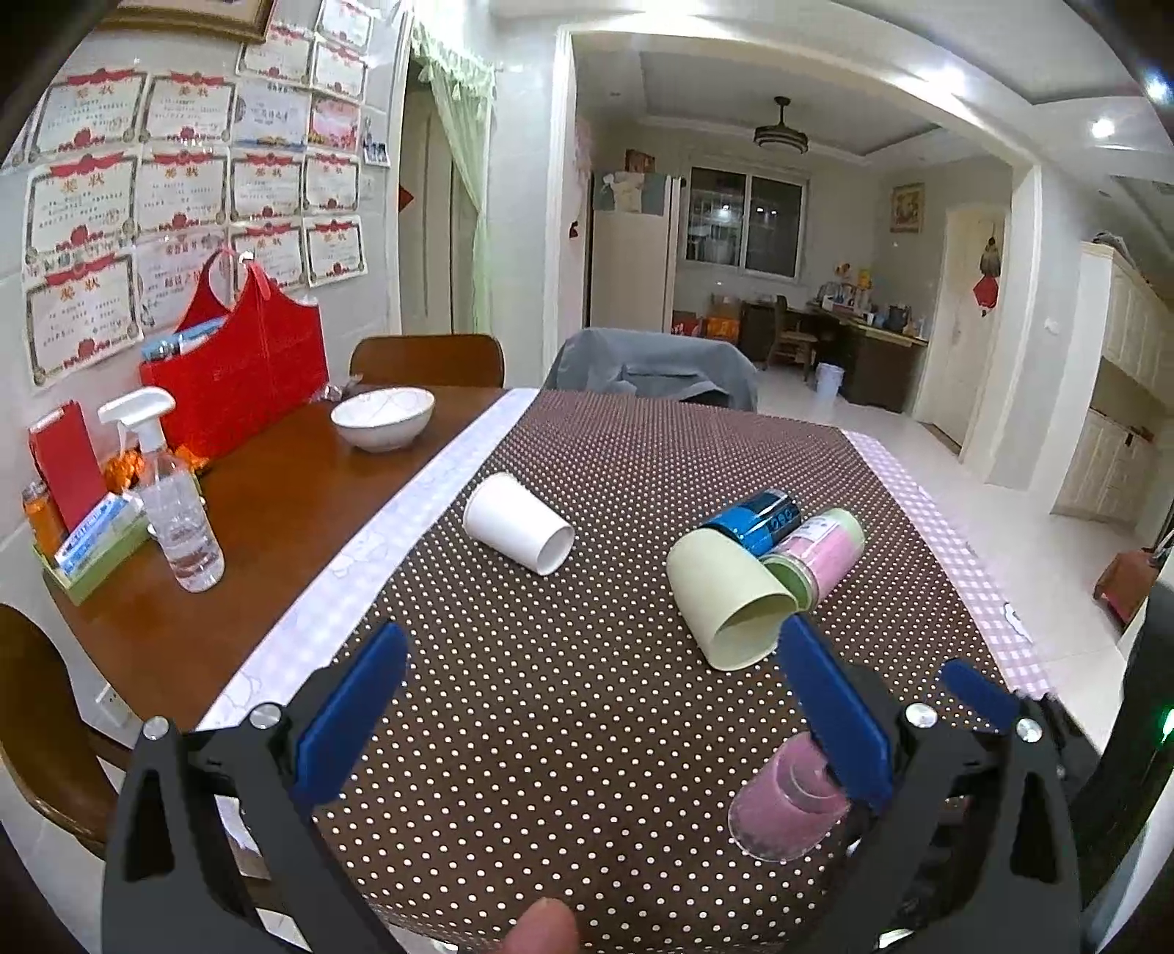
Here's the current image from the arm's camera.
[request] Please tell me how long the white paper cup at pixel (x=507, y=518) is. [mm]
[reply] 106 mm
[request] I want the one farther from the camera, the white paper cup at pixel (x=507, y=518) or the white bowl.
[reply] the white bowl
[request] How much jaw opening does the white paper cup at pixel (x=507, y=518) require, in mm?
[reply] 60 mm
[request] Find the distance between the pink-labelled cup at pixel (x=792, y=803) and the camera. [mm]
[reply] 165 mm
